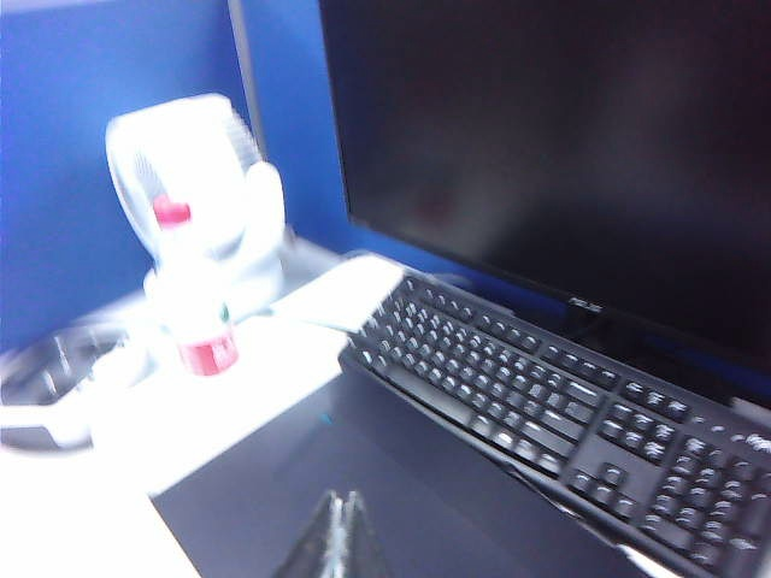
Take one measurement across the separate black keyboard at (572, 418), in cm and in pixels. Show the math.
True span ≈ 14.3 cm
Opposite edges: (538, 486), (603, 357)
Span in the image = √((603 − 538)² + (486 − 357)²) = 144 px
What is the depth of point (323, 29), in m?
0.552
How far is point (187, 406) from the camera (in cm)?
60.4
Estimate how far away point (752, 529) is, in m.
0.420
